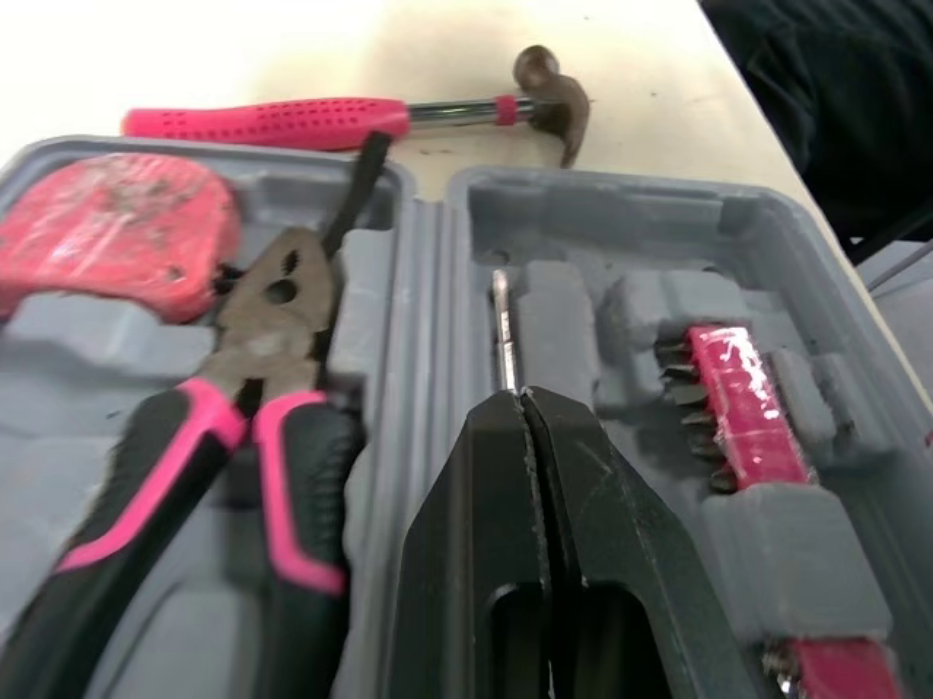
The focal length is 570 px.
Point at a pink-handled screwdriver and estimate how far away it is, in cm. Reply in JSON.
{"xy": [338, 123], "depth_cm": 21.2}
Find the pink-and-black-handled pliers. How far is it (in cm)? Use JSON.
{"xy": [185, 430], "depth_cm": 11.6}
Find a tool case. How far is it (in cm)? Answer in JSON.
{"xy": [416, 345], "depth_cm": 13.7}
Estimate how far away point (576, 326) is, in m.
0.148
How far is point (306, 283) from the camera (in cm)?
14.9
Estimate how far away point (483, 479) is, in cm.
6.8
